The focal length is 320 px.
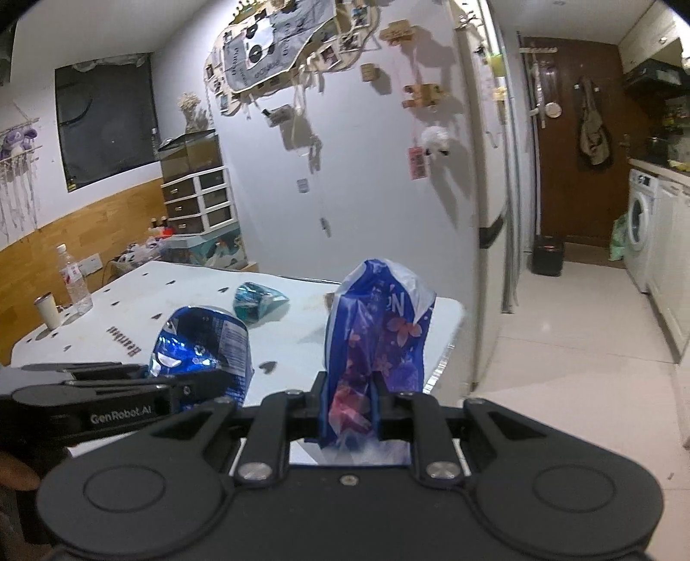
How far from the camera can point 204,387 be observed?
0.169 meters

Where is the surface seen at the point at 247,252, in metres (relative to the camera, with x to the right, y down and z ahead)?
(-0.550, -0.244, 1.589)

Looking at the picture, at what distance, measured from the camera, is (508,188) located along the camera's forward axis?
1.340 metres

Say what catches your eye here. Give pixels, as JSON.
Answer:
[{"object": "water bottle", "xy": [76, 281]}, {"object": "white cup", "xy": [47, 308]}]

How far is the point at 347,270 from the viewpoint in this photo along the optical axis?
1.295m

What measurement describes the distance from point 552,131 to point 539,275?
1.320 metres

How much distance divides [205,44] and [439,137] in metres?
1.293

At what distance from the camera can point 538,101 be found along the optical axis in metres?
1.893

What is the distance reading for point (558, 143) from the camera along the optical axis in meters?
2.127

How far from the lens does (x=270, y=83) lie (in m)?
1.042

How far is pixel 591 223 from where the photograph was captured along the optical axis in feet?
7.421

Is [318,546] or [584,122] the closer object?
[318,546]

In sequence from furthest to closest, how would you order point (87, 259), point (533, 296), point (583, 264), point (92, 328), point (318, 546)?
point (583, 264) > point (533, 296) > point (87, 259) > point (92, 328) > point (318, 546)

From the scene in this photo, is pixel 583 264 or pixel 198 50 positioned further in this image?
pixel 583 264

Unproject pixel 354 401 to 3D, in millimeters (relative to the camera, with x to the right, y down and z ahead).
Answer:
(0, 41, 126)

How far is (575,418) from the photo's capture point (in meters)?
0.996

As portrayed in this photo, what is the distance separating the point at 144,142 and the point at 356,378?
210.1 centimetres

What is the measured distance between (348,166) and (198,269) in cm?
61.7
